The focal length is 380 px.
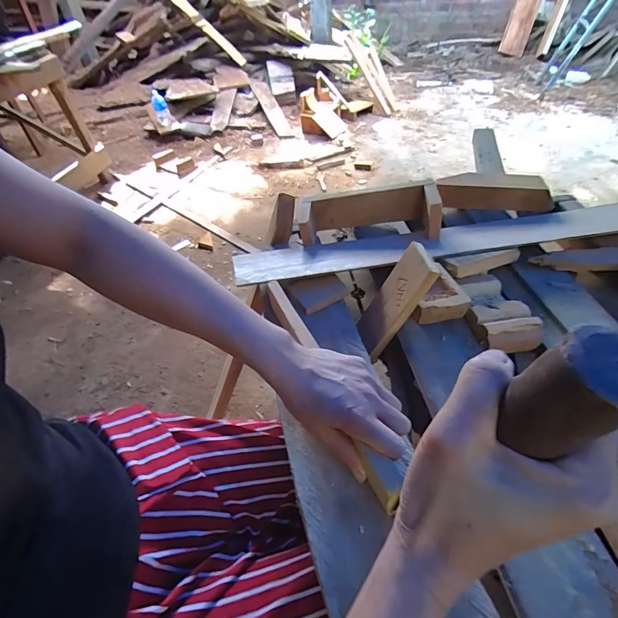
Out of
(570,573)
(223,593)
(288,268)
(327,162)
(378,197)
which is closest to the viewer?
(570,573)

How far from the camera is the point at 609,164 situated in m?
2.225

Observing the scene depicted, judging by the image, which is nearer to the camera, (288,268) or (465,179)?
(288,268)

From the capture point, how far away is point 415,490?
17.1 centimetres

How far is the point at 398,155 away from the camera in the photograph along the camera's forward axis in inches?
102.49

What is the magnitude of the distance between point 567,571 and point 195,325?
0.359 m

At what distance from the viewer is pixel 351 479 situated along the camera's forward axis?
35.8 cm

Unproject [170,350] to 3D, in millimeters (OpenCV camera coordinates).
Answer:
(-504, 152, 1366)

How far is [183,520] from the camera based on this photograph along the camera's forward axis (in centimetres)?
38.4

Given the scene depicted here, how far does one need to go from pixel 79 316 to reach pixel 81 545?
4.831 ft

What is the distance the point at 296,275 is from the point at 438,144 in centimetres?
245.8

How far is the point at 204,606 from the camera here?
337 millimetres

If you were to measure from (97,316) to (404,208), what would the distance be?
53.78 inches

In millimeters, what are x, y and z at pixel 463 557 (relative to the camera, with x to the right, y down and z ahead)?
(66, 107, 161)

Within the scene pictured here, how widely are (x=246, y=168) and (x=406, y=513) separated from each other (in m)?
2.536

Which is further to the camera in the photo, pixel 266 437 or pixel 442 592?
pixel 266 437

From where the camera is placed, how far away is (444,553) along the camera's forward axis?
0.531 feet

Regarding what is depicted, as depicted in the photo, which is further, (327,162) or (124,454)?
(327,162)

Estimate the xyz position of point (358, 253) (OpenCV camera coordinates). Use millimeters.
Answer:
(73, -82, 556)

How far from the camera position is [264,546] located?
43.2 centimetres

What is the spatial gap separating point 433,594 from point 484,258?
1.461ft

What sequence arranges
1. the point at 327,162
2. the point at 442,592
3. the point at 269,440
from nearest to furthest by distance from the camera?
1. the point at 442,592
2. the point at 269,440
3. the point at 327,162

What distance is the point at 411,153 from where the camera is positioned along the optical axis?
2569 mm
